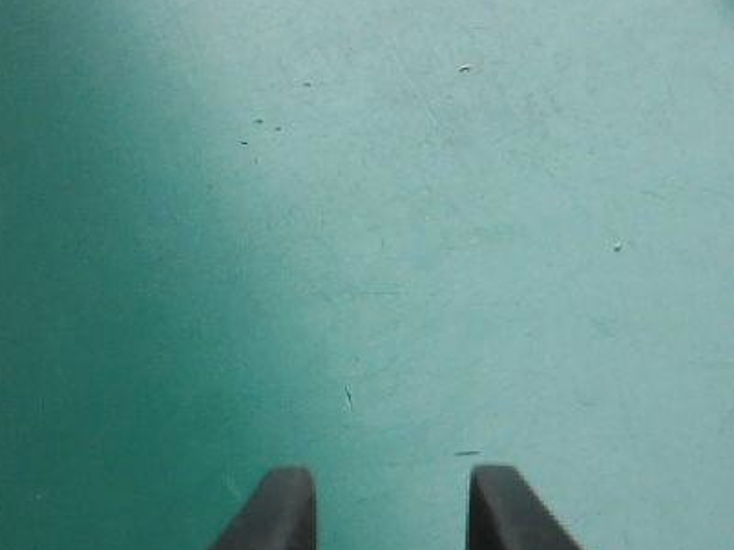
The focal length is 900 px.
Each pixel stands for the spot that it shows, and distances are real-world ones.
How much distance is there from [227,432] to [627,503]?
15.1 centimetres

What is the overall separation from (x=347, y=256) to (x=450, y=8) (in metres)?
0.146

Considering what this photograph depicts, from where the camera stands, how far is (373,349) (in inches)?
14.09

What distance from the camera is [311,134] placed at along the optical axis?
1.371 feet

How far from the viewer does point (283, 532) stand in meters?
0.096

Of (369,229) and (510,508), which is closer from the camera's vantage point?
(510,508)

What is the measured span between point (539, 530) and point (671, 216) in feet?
0.967

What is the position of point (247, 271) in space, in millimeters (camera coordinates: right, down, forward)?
(-51, -2, 386)

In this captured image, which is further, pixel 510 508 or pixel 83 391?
pixel 83 391

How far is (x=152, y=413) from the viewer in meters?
0.359

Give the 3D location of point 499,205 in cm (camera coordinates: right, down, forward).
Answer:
(5.6, -3.0, 38.3)

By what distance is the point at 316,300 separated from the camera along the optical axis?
373 millimetres

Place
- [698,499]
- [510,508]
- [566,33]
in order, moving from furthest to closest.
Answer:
[566,33] > [698,499] > [510,508]

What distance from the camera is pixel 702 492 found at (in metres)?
0.311

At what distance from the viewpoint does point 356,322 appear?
1.198 ft

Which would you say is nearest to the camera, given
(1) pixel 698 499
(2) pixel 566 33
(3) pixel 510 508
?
(3) pixel 510 508

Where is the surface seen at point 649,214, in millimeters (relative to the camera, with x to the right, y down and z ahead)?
(116, -25, 369)

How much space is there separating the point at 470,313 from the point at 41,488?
0.179m

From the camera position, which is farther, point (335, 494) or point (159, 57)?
point (159, 57)

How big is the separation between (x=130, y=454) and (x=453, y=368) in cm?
13.0

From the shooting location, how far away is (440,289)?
367mm

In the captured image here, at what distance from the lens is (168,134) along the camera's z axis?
43.0 centimetres

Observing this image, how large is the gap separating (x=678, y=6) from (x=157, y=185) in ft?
0.833
